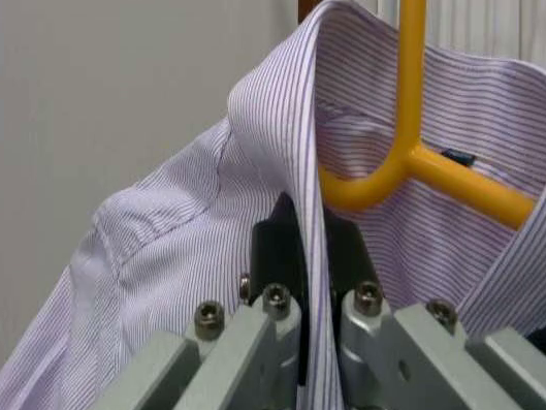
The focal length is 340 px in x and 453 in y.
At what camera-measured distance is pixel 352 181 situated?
15.9cm

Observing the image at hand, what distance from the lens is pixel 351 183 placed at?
15.8cm

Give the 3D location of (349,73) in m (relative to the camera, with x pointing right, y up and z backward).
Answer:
(0.035, 0.045, -0.154)

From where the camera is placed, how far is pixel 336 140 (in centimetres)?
16.1

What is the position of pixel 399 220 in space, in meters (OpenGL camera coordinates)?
(0.060, -0.006, -0.160)

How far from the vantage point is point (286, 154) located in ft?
0.389

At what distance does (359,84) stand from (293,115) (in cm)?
5.2

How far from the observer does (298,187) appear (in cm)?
11.3

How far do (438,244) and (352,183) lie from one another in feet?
0.144

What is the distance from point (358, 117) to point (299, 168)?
0.192ft

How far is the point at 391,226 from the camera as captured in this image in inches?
6.39

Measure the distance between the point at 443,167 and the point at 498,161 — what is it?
0.034 metres

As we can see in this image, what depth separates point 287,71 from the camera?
0.419 ft

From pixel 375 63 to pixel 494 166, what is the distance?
0.213 feet

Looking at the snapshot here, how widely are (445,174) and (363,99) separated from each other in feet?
0.143

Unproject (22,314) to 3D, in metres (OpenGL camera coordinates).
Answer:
(-0.369, -0.120, -0.473)

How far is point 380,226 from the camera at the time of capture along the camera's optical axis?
0.541 ft

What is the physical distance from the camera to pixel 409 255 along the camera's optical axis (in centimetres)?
16.1
